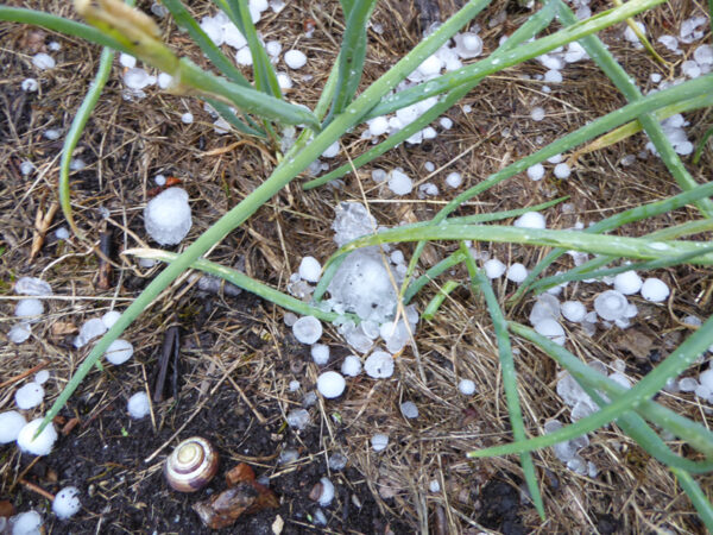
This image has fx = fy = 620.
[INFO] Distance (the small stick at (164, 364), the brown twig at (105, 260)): 0.051 m
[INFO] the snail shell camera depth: 0.229 m
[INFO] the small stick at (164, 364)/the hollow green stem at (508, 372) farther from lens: the small stick
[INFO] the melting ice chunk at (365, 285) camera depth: 0.261 m
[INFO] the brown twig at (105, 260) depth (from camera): 0.262 m
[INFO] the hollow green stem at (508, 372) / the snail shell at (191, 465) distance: 0.119 m
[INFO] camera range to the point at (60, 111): 0.277 m
